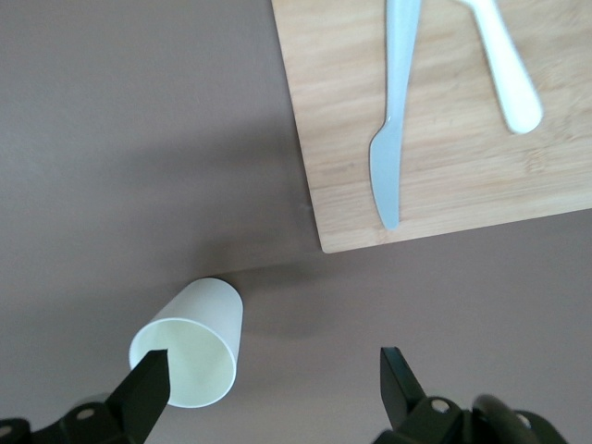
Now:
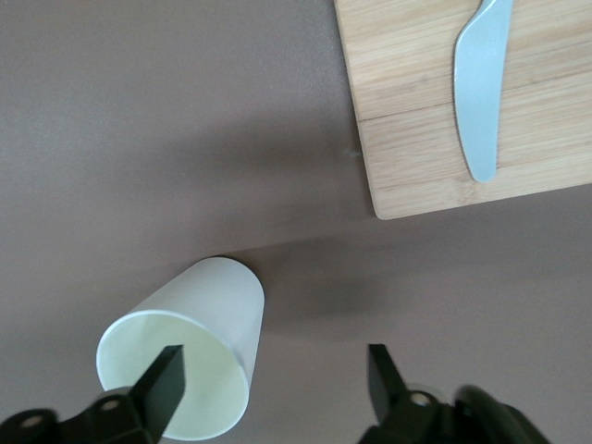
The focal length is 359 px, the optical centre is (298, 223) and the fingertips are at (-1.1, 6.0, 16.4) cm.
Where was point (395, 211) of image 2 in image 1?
[335, 247]
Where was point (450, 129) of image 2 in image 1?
[369, 196]
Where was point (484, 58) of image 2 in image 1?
[387, 155]
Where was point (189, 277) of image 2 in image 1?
[189, 292]
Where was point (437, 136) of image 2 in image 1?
[361, 200]
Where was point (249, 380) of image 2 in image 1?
[235, 365]
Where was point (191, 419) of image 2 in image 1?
[192, 393]
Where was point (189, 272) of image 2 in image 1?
[188, 289]
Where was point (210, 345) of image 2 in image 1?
[210, 341]
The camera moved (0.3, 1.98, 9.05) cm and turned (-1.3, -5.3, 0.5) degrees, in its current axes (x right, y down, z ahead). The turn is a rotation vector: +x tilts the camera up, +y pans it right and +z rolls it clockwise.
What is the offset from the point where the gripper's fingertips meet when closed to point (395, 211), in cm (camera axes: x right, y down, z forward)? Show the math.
In image 1: (335, 247)
Lens distortion: small
Without the rotation = (335, 247) rotated by (1.3, 5.3, -0.5) degrees = (369, 239)
Shift in y = 239 - 211 = 28 px
Pixels from centre = 239 - 223 = 16 px
Depth = (focal length * move down - pixels from centre * move ahead) / shift = (359 * 1.98 - 16 * 9.05) / 28 = (710.82 - 144.8) / 28 = 566.02 / 28 = 20.2 cm
Right of the camera = (x - centre x) * depth / focal length = (395 - 298) * 20.2 / 359 = 5.5 cm
Down from the camera = (y - centre y) * depth / focal length = (211 - 223) * 20.2 / 359 = -0.7 cm
Offset = (right, down, depth) - fingertips = (5.5, -0.7, 20.2) - (-1.1, 6.0, 16.4) = (6.6, -6.7, 3.8) cm
If I closed now, would that point be between the fingertips? no
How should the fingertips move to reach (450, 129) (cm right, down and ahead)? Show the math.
In image 1: (369, 196)
Lens distortion: small
Without the rotation = (369, 196) rotated by (1.3, 5.3, -0.5) degrees = (404, 186)
Shift in y = 186 - 129 = 57 px
Pixels from centre = 186 - 223 = -37 px
Depth = (focal length * move down - pixels from centre * move ahead) / shift = (359 * 1.98 - (-37) * 9.05) / 57 = (710.82 - (-334.85)) / 57 = 1045.67 / 57 = 18.3 cm
Right of the camera = (x - centre x) * depth / focal length = (450 - 298) * 18.3 / 359 = 7.7 cm
Down from the camera = (y - centre y) * depth / focal length = (129 - 223) * 18.3 / 359 = -4.8 cm
Offset = (right, down, depth) - fingertips = (7.7, -4.8, 18.3) - (-1.1, 6.0, 16.4) = (8.8, -10.8, 1.9) cm
If I closed now, would that point be between the fingertips? no
